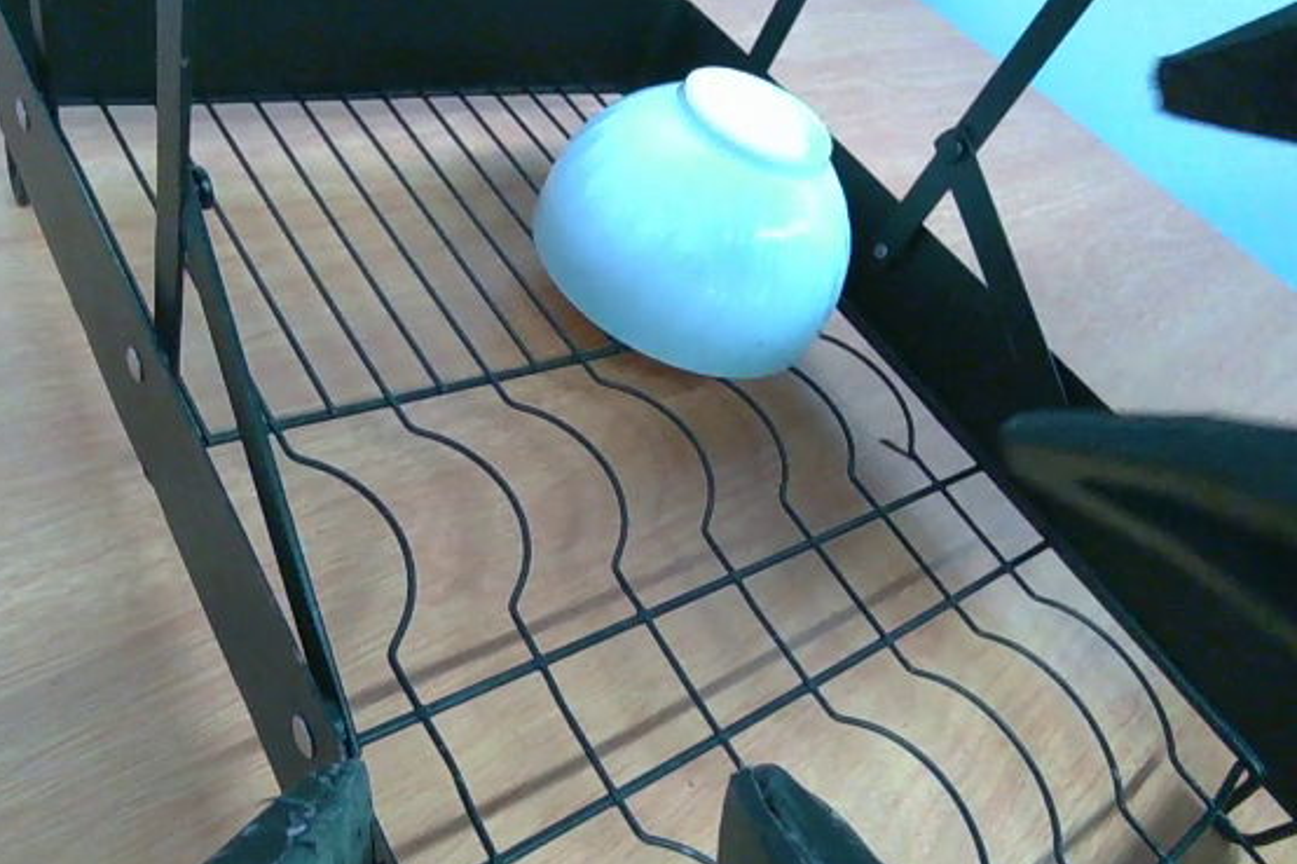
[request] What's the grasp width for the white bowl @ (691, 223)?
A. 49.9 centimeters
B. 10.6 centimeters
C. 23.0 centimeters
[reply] B.
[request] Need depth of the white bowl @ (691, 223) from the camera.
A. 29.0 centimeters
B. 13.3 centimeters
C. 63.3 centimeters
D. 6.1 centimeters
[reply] A.
